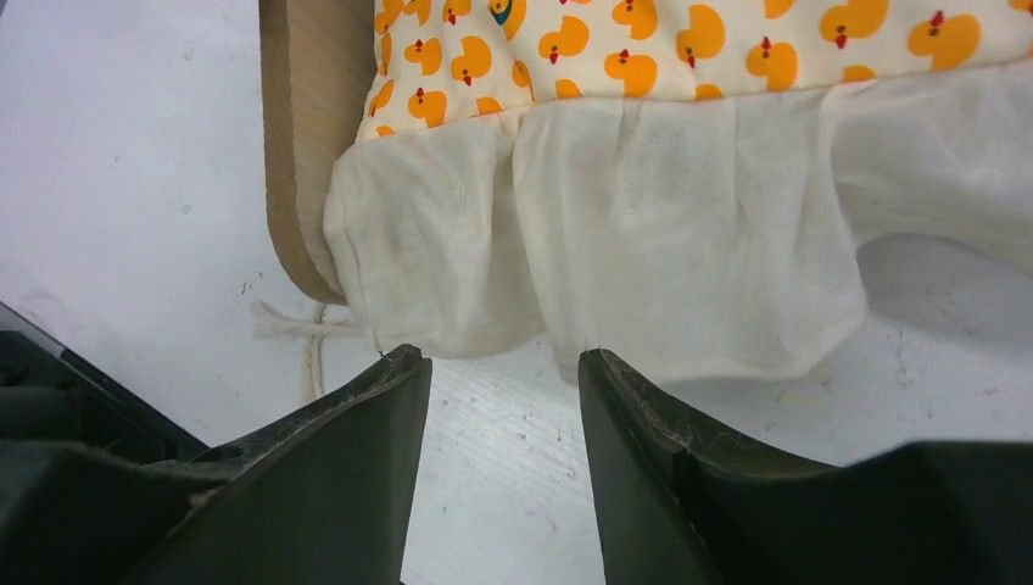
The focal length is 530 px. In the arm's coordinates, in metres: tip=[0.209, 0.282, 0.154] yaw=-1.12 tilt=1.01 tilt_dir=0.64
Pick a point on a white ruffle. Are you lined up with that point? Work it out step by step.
White ruffle: at (643, 228)
Where the gripper would land if lowered straight down: (585, 353)
Gap right in the image: about 0.039 m
Gap up in the image: about 0.039 m
Image right, in the arm's axes = (cos(yaw), sin(yaw)) = (cos(-1.12), sin(-1.12)) = (0.436, -0.900)
Image up, in the arm's axes = (-sin(yaw), cos(yaw)) = (0.900, 0.436)
Move = gap right * image right + gap up * image up = 0.039 * (0.436, -0.900) + 0.039 * (0.900, 0.436) = (0.052, -0.018) m
Target = tip + move = (0.209, 0.282) + (0.052, -0.018) = (0.261, 0.264) m
Length of the move = sqrt(0.052^2 + (-0.018)^2) = 0.055 m
Lined up (within 0.02 m)? 0.055 >= 0.02, so no
